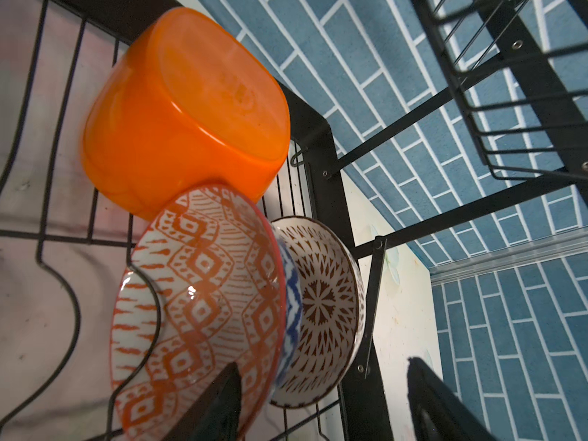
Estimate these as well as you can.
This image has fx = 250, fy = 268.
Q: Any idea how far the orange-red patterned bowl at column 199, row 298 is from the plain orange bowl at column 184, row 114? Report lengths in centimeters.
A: 9.8 centimeters.
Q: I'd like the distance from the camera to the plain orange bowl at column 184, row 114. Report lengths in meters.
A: 0.122 meters.
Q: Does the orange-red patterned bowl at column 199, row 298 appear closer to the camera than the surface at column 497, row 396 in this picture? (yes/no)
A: Yes.
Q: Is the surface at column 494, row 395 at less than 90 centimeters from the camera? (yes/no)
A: Yes.
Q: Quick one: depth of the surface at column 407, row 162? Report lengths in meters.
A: 0.434 meters.
